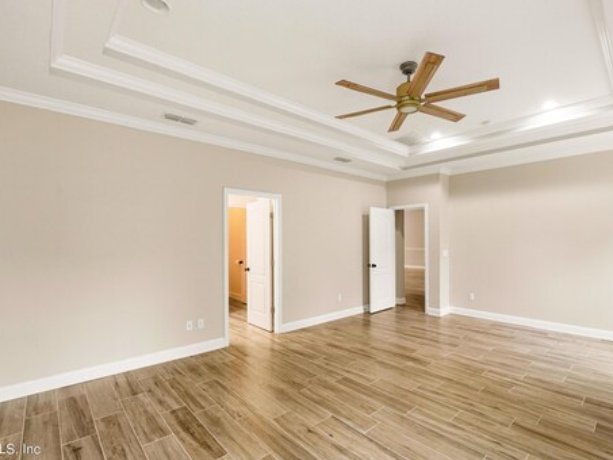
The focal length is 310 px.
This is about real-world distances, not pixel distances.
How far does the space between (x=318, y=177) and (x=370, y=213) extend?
1.38m

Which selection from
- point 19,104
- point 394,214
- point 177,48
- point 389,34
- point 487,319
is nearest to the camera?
point 389,34

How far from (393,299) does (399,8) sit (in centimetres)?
564

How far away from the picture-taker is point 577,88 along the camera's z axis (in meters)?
2.89

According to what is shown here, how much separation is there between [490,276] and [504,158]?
2109mm

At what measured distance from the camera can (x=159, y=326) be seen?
4052 millimetres

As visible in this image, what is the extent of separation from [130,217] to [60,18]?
2063 mm

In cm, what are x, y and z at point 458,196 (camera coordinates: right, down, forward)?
(304, -66, 577)

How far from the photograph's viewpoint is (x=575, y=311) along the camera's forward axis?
167 inches

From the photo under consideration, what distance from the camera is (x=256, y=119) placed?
394cm

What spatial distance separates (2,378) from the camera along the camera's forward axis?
3286 mm

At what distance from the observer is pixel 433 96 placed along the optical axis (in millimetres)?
2469

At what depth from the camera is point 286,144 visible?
15.3 ft

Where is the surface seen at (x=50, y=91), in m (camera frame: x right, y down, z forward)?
(-2.37, -1.32, 3.33)

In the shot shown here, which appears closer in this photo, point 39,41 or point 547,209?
point 39,41

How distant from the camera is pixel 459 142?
4562 mm

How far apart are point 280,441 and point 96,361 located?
7.87 ft

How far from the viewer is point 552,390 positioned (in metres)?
2.75

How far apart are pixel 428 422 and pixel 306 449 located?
39.7 inches

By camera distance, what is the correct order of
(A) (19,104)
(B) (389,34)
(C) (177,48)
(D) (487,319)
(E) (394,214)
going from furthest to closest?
(E) (394,214) > (D) (487,319) > (A) (19,104) > (C) (177,48) > (B) (389,34)

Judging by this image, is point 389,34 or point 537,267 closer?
point 389,34

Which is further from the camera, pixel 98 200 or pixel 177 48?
pixel 98 200

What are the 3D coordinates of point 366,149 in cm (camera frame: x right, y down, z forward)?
(105, -135, 512)
